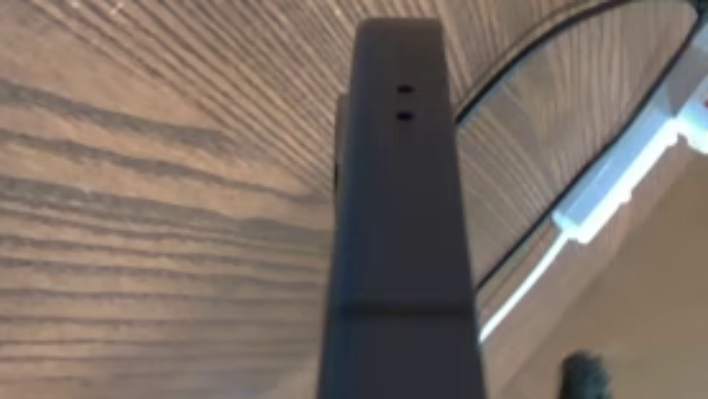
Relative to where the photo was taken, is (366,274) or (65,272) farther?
(65,272)

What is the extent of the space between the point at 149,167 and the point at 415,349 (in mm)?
155

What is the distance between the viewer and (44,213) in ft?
0.658

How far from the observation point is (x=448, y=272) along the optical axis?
0.272 ft

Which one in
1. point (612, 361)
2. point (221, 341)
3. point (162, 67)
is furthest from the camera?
point (612, 361)

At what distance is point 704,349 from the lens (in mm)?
885

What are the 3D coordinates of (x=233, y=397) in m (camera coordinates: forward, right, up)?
(0.357, -0.051, -0.085)

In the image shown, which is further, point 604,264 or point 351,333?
point 604,264

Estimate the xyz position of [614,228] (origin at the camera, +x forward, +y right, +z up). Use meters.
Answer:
(0.817, 0.261, -0.030)

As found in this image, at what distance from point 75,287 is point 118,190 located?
0.032 meters

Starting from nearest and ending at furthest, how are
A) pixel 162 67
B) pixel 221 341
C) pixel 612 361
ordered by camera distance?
pixel 162 67, pixel 221 341, pixel 612 361

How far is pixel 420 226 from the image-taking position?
8.8 cm

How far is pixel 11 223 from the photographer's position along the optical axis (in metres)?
0.194

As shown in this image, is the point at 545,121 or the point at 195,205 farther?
the point at 545,121

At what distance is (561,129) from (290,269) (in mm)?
211

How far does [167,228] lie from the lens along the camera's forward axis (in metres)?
0.242

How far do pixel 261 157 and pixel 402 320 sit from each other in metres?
0.181

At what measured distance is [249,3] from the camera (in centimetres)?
20.7

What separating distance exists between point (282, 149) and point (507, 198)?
23.9 cm

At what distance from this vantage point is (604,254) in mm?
883

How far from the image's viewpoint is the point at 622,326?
921 mm

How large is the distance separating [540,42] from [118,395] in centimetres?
21.6

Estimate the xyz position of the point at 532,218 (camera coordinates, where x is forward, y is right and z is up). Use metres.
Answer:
(0.542, 0.118, -0.013)
